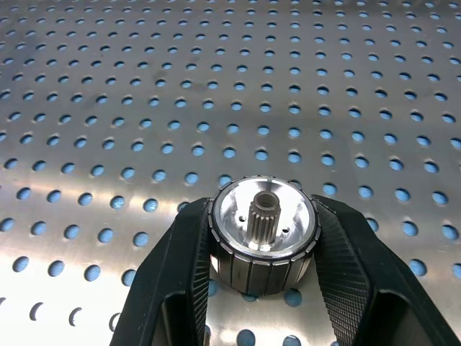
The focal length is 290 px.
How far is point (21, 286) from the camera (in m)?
0.120
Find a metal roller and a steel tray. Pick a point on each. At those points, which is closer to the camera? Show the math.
Metal roller: at (263, 237), depth: about 8.6 cm
Steel tray: at (144, 108), depth: about 17.9 cm
Comparison: 8.6 < 17.9
Closer to the camera: metal roller
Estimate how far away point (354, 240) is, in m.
0.070
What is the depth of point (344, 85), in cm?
18.6
